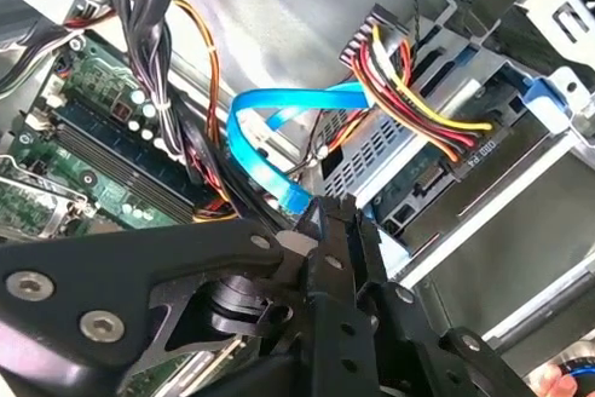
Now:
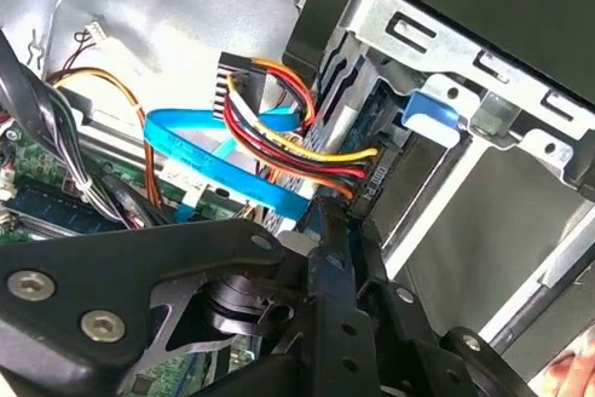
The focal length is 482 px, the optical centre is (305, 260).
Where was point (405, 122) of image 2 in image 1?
[528, 103]
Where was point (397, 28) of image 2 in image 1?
[561, 16]
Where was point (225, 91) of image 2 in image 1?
[365, 38]
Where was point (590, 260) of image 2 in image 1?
out of view
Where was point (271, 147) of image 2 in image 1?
[399, 99]
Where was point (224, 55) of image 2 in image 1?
[377, 6]
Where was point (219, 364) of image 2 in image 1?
hidden
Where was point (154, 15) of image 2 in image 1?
out of view
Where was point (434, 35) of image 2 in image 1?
[587, 30]
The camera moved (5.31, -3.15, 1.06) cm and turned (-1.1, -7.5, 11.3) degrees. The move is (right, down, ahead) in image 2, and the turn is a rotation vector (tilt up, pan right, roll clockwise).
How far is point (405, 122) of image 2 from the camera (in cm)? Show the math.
Match in image 1: (528, 103)
Lens distortion: small
With the camera's turn undone = (528, 103) rotated by (1.1, 7.5, -11.3) degrees = (572, 31)
Shift in x = 572 - 405 = 167 px
Pixels from centre = 572 - 305 = 267 px
Depth = (focal length · move right - pixels from centre · move ahead) / shift = (482 · 5.31 - 267 · 1.06) / 167 = (2559.42 - 283.02) / 167 = 2276.4 / 167 = 13.6 cm
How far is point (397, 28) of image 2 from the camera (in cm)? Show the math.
Match in image 1: (561, 16)
Lens distortion: small
With the camera's turn undone = (561, 16) rotated by (1.1, 7.5, -11.3) degrees = (591, -71)
Shift in x = 591 - 397 = 194 px
Pixels from centre = 591 - 305 = 286 px
Depth = (focal length · move right - pixels from centre · move ahead) / shift = (482 · 5.31 - 286 · 1.06) / 194 = (2559.42 - 303.16) / 194 = 2256.26 / 194 = 11.6 cm
